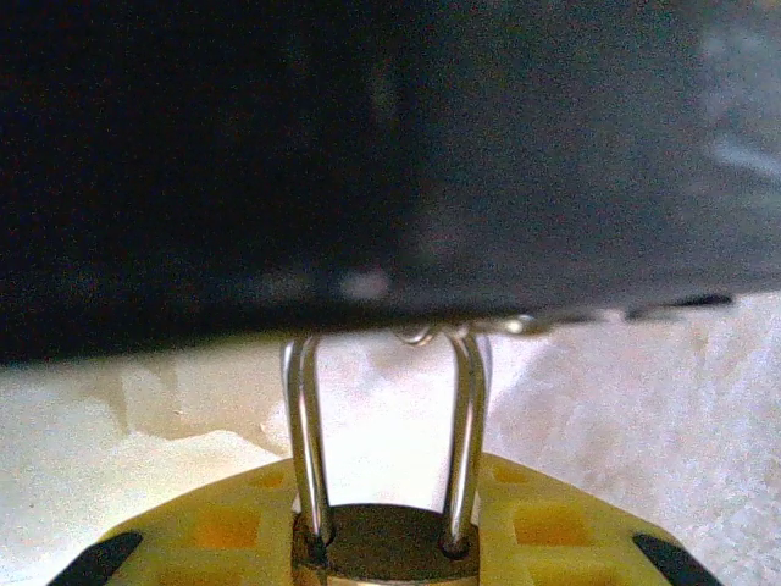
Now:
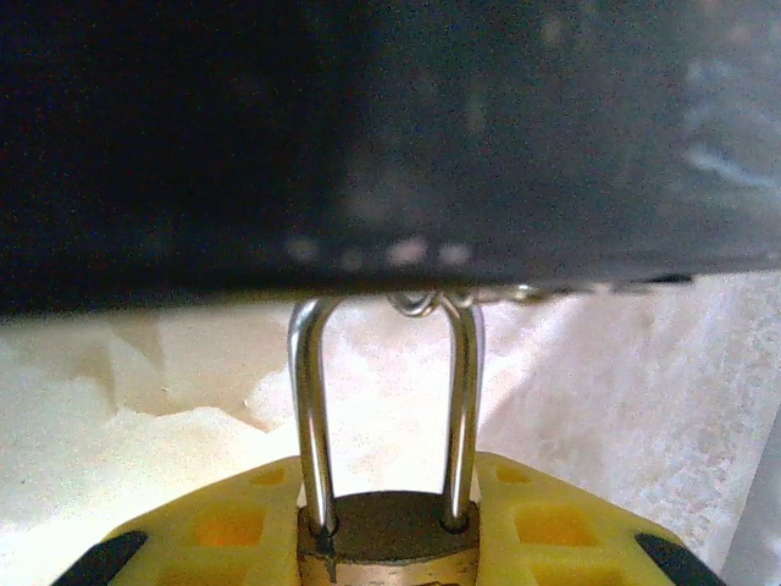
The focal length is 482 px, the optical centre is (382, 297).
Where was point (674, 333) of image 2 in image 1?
[732, 355]
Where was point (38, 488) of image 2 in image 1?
[48, 512]
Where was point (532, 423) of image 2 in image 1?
[573, 450]
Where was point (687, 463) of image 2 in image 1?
[753, 497]
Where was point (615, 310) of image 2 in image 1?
[663, 332]
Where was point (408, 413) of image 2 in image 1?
[435, 439]
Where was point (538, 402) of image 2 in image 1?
[579, 428]
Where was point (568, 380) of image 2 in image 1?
[612, 405]
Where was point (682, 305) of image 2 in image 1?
[738, 326]
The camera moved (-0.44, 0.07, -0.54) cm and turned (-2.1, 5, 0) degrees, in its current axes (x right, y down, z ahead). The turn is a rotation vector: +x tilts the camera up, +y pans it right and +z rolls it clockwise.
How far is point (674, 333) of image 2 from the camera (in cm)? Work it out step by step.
Match in image 1: (732, 355)
Lens distortion: small
With the camera's turn undone = (732, 355) rotated by (2.1, -5, 0) degrees = (670, 334)
Shift in x = 670 - 674 = -4 px, too small to triangulate
Depth ≈ 26.5 cm
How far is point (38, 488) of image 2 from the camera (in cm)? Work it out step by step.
Match in image 1: (48, 512)
Lens distortion: small
With the camera's turn undone = (48, 512) rotated by (2.1, -5, 0) degrees = (-12, 505)
Shift in x = -12 - 38 = -50 px
Pixels from centre = -12 - 382 = -394 px
Depth = (focal length × move right - pixels from centre × move ahead) / shift = (482 × (-0.44) - (-394) × (-0.54)) / (-50) = (-212.08 - 212.76) / (-50) = -424.84 / (-50) = 8.5 cm
